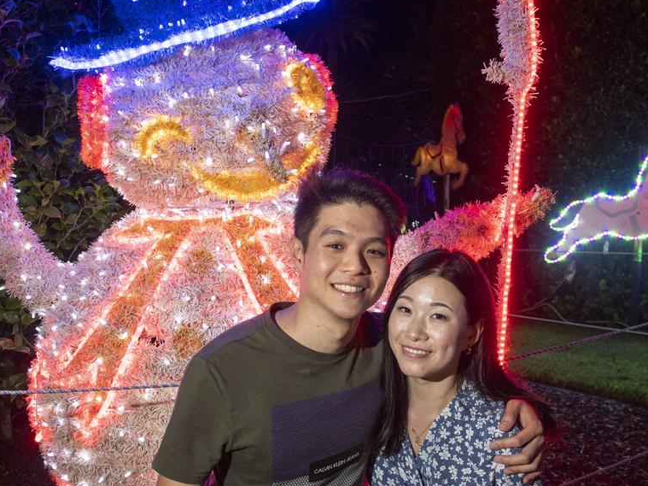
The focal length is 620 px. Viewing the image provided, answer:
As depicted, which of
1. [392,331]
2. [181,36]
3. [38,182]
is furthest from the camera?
[38,182]

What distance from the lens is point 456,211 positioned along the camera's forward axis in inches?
106

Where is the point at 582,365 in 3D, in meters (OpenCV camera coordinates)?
(2.40, 1.13, 5.72)

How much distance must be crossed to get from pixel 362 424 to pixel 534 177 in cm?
623

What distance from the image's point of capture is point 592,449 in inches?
159

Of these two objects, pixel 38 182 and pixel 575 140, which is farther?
pixel 575 140

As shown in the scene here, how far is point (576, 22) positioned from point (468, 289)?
6206 mm

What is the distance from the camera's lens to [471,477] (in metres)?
1.58

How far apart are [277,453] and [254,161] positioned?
1099mm

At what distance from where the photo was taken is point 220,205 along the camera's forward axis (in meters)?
2.39

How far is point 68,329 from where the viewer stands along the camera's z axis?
93.3 inches

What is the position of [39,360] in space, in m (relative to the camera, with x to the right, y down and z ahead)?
(-1.11, 0.46, 2.42)

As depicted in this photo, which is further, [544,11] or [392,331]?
[544,11]

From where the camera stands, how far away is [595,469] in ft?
12.5

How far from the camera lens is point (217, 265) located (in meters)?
2.30

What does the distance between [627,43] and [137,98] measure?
606 centimetres

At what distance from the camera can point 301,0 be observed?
2.23m

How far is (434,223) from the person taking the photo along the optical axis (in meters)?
2.71

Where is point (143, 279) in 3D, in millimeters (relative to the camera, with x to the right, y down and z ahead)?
(-690, 140, 2353)

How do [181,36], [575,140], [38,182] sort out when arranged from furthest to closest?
[575,140] → [38,182] → [181,36]

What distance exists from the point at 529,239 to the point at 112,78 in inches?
243

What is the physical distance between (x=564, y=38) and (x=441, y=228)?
17.5ft

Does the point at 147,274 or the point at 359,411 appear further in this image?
the point at 147,274
